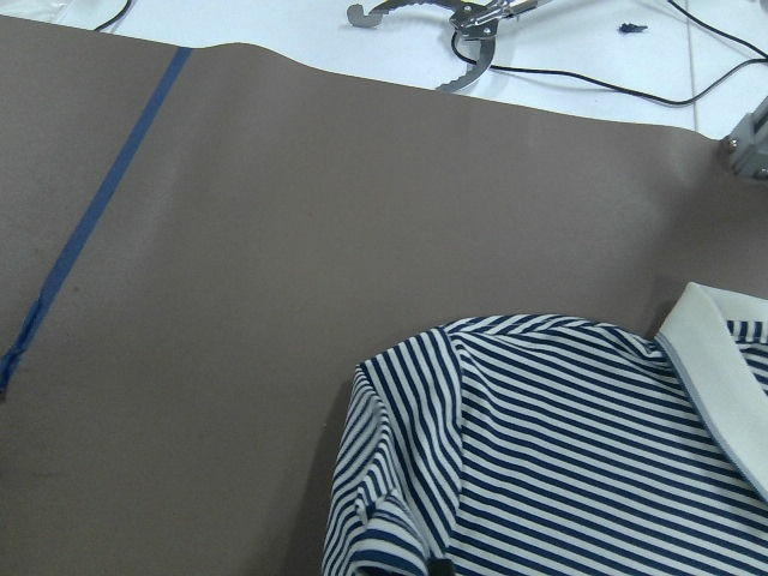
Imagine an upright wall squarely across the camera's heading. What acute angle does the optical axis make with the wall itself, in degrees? 27
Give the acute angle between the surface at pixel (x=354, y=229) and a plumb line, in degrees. 90
